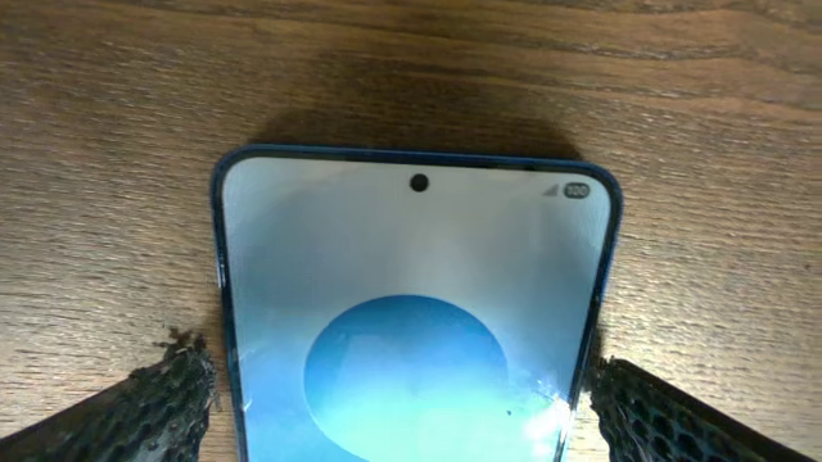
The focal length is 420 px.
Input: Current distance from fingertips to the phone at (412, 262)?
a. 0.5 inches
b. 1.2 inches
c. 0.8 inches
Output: b
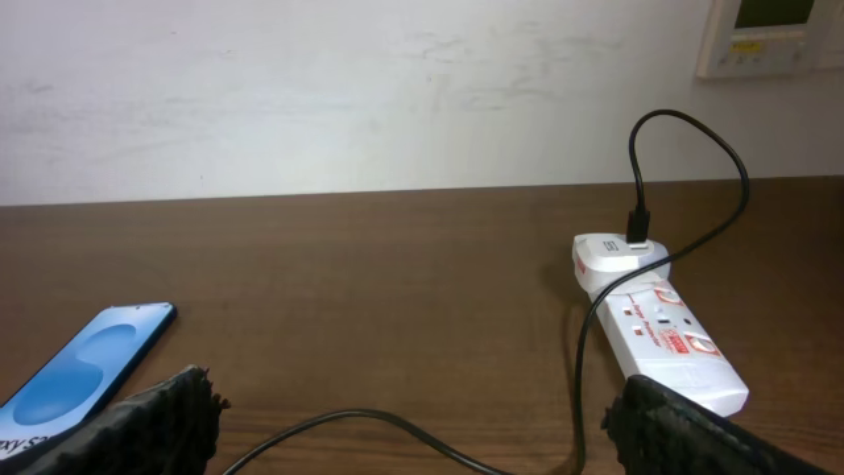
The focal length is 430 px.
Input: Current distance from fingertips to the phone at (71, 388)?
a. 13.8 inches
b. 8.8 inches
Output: a
